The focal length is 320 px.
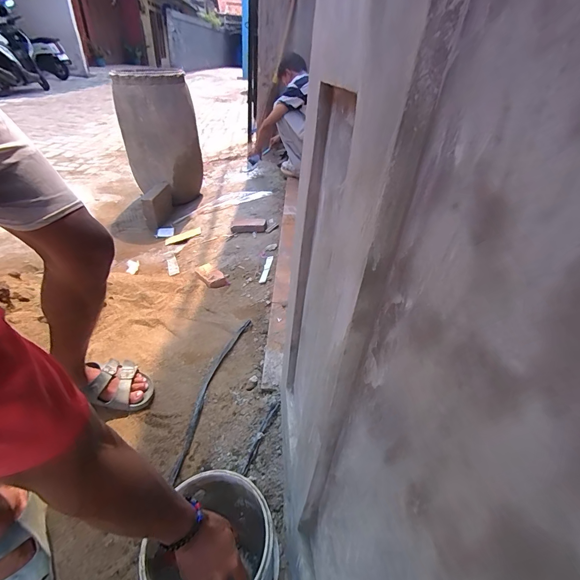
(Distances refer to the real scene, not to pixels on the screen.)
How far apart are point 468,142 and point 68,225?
1.836 ft

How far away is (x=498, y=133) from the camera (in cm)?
12.5

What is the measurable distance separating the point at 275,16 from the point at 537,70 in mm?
2774

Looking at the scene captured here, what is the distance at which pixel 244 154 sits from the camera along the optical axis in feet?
8.938

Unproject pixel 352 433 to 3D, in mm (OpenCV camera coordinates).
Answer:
(59, 134, 300)

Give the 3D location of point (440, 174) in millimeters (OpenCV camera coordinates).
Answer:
(77, -59, 164)

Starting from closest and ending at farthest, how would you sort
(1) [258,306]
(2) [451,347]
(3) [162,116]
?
(2) [451,347] < (1) [258,306] < (3) [162,116]

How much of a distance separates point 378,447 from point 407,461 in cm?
4.7

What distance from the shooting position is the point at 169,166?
1.815 m

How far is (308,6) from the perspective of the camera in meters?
2.012

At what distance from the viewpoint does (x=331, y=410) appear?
327 millimetres

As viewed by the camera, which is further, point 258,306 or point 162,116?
point 162,116

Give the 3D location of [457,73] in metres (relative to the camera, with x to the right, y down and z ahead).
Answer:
(0.078, -0.101, 0.150)

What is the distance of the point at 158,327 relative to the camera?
99.8 centimetres

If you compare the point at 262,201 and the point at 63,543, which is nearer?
the point at 63,543

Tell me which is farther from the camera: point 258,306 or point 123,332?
point 258,306

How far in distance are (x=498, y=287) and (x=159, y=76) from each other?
2041 millimetres

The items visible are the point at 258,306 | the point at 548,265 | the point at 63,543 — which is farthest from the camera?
the point at 258,306

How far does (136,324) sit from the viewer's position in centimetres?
97.5

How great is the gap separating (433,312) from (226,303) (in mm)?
1055

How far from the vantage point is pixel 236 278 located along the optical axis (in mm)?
1314

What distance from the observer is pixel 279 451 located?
0.722 metres

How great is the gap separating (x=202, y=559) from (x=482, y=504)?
46.4 cm
